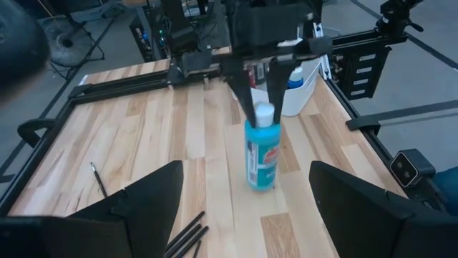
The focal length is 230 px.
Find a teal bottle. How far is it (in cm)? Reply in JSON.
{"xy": [262, 135], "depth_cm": 29.9}
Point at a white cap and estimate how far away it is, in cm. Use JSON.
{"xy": [265, 108], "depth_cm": 29.3}
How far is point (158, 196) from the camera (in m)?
0.07
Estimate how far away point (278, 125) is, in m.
0.30
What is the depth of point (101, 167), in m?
0.51
